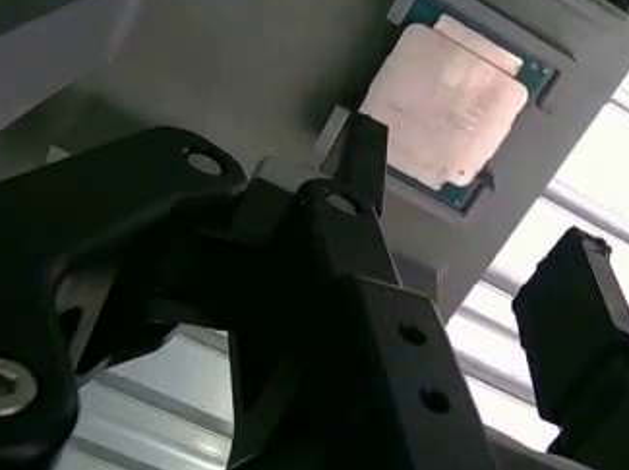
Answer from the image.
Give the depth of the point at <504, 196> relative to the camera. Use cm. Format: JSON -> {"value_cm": 25}
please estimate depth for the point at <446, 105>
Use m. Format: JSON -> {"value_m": 0.23}
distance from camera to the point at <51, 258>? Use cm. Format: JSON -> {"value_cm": 8}
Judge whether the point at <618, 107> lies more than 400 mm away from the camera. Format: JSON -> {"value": false}
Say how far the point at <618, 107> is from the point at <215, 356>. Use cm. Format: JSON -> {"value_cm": 18}
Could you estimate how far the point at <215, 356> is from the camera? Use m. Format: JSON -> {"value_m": 0.31}
